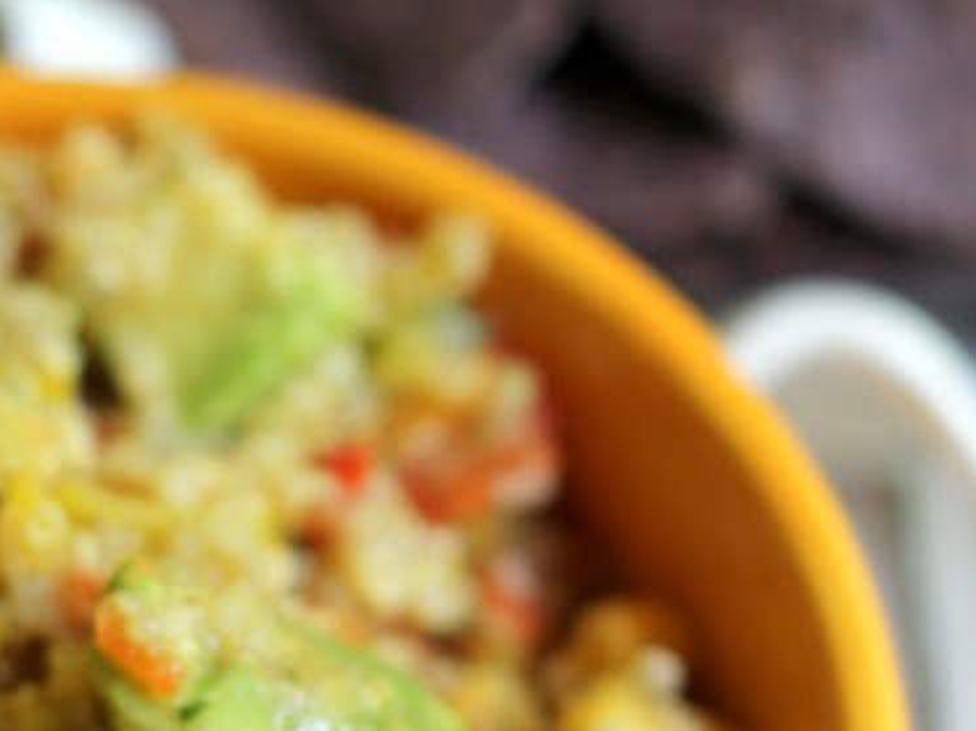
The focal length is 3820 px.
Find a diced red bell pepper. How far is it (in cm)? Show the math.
Pixel: (486, 471)
Edges: (407, 492), (557, 449)
Apparent size = sqrt((557 - 407)^2 + (492 - 449)^2) = 156 px
Real size ≈ 1.2 cm
Distance from the camera = focal length * real size / apparent size = 3820 * 1.2 / 156 = 29.4 cm
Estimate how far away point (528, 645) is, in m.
0.281
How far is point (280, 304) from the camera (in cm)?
27.6
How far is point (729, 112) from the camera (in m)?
0.350
